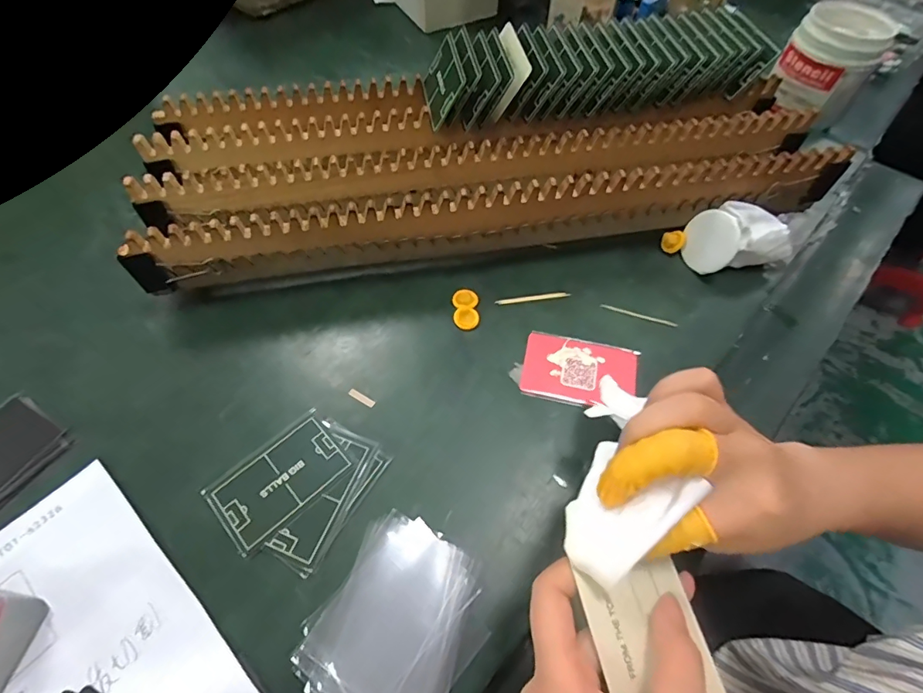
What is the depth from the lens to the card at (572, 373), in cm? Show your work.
Edge pixels: (522, 361), (636, 384)
True size parallel to the image plane ≈ 9.0 cm
Size in pixels = √((636 − 522)² + (384 − 361)²) = 116 px
Focal length ≈ 460 px
Depth = focal length × true size ÷ size in pixels = 460 × 9.0 ÷ 116 = 35.7 cm
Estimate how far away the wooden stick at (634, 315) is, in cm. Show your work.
Edge pixels: (599, 305), (678, 326)
True size parallel to the image plane ≈ 6.8 cm
Size in pixels = √((678 − 599)² + (326 − 305)²) = 82 px
Depth = focal length × true size ÷ size in pixels = 460 × 6.8 ÷ 82 = 38.1 cm
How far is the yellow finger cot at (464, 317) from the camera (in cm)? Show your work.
Edge pixels: (452, 318), (480, 318)
True size parallel to the image plane ≈ 2.3 cm
Size in pixels = 480 − 452 = 28 px
Depth = focal length × true size ÷ size in pixels = 460 × 2.3 ÷ 28 = 37.8 cm
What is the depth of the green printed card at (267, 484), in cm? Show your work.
Edge pixels: (221, 524), (335, 441)
True size parallel to the image plane ≈ 9.5 cm
Size in pixels = √((335 − 221)² + (524 − 441)²) = 141 px
Depth = focal length × true size ÷ size in pixels = 460 × 9.5 ÷ 141 = 31.0 cm
